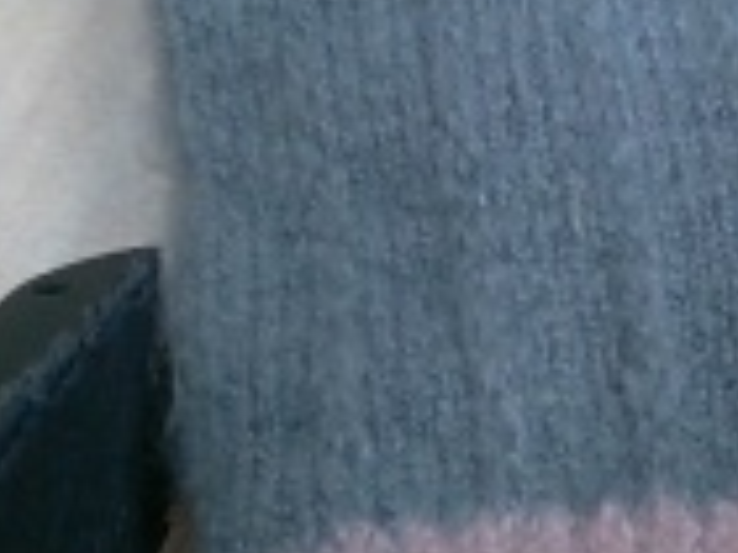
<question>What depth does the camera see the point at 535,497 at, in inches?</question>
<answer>3.3 inches</answer>
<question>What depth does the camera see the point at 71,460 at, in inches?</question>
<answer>3.0 inches</answer>
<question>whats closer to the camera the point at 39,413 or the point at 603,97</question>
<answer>the point at 39,413</answer>
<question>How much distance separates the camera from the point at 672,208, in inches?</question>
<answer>3.6 inches</answer>
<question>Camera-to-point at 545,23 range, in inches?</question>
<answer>3.7 inches</answer>
